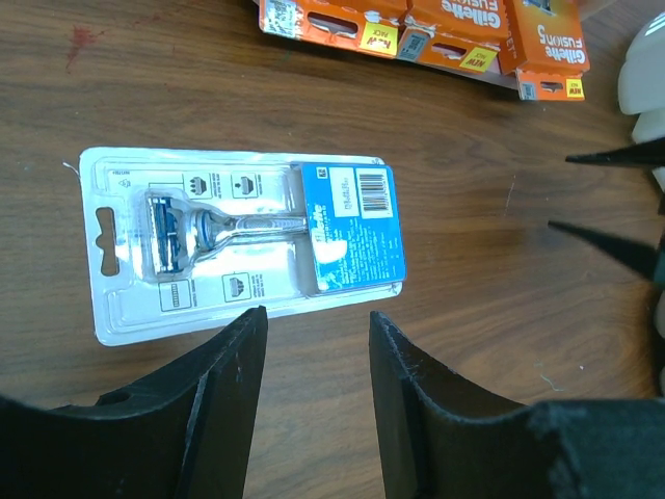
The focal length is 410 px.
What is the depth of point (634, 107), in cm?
48.3
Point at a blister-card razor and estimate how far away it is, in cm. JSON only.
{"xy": [244, 244], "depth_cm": 24.5}
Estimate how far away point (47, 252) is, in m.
0.197
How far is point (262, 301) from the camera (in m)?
0.248
